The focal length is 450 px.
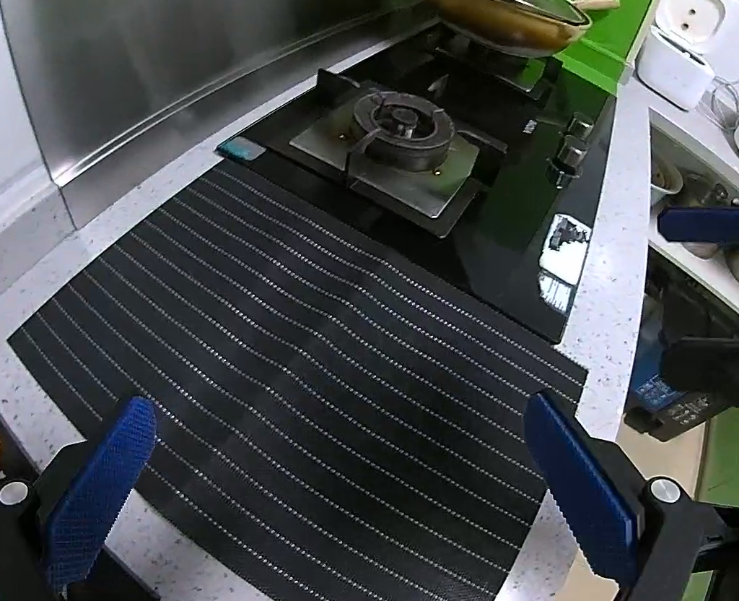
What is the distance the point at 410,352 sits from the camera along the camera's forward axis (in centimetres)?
35.9

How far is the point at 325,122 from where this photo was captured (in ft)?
1.640

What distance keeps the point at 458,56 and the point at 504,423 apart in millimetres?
638

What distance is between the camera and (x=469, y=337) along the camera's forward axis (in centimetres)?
37.7

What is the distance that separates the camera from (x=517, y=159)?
536 millimetres

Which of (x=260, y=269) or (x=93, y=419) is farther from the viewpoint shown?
(x=260, y=269)

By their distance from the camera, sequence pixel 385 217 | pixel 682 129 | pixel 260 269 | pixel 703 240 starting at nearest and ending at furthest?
pixel 703 240, pixel 260 269, pixel 385 217, pixel 682 129

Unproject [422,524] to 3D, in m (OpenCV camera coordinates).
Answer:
(0.039, 0.157, 0.282)

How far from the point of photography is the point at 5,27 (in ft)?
0.633

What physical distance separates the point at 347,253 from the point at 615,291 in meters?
0.303

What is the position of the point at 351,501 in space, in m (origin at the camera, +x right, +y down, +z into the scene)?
(-0.010, 0.139, 0.284)

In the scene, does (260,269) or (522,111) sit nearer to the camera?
(260,269)

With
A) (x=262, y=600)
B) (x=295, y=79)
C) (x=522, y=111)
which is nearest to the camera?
(x=262, y=600)

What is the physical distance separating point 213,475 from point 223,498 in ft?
0.056

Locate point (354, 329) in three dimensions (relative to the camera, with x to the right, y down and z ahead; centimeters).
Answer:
(-1.2, 2.3, 36.1)

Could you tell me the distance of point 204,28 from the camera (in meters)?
0.375

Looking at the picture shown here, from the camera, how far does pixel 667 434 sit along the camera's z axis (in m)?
1.165

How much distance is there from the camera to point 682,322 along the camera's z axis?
100.7 centimetres

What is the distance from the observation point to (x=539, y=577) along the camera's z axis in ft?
0.877

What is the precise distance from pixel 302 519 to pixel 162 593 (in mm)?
112

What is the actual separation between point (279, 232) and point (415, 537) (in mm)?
289

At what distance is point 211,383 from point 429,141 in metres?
0.330

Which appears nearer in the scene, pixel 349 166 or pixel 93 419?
pixel 93 419
